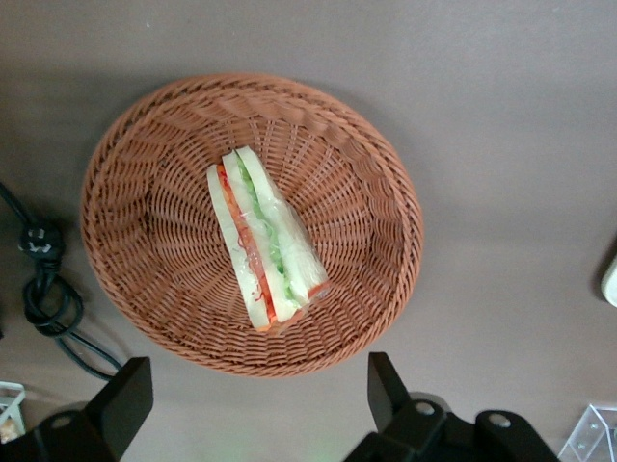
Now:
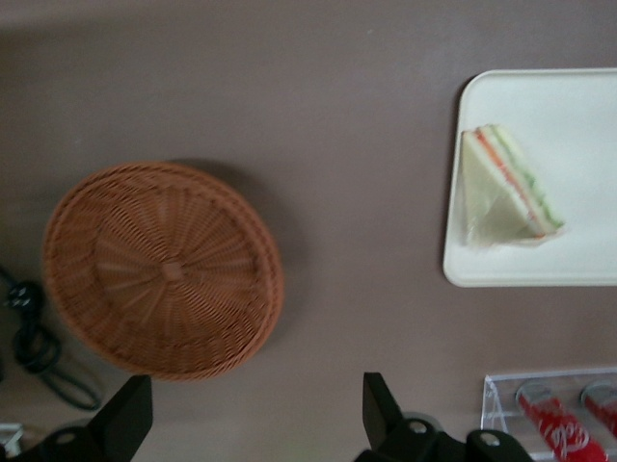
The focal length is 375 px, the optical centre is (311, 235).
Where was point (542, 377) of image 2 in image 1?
out of view
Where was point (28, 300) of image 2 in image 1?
[49, 246]
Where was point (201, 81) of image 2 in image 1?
out of view
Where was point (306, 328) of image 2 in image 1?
[403, 326]
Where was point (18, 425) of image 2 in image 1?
[21, 386]
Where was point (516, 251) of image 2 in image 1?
out of view
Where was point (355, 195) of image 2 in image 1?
[526, 173]
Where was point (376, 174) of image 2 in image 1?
[565, 149]
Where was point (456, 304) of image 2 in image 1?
[594, 324]
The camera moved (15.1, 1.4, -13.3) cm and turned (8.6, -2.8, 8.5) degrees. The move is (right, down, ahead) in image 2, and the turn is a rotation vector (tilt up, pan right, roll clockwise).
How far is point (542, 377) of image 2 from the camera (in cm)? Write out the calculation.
In image 1: out of view, so can't triangulate
Depth by eye: about 55.5 cm
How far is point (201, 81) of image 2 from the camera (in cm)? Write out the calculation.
In image 1: out of view, so can't triangulate
Depth by eye: about 43.1 cm
